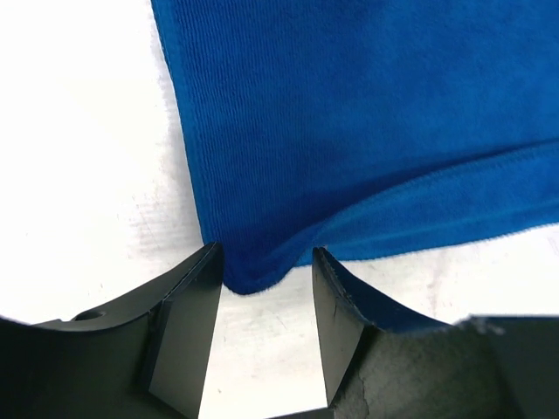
What is the direct line distance between the spot at (515, 156) and the spot at (124, 126)?
[1] 8 cm [2] 18 cm
-> [2]
how far the spot at (423, 172) from the spot at (113, 344)
[1] 15 cm [2] 7 cm
-> [1]
Give me the range from the camera to the spot at (396, 24).
[1] 13 cm [2] 9 cm
-> [1]
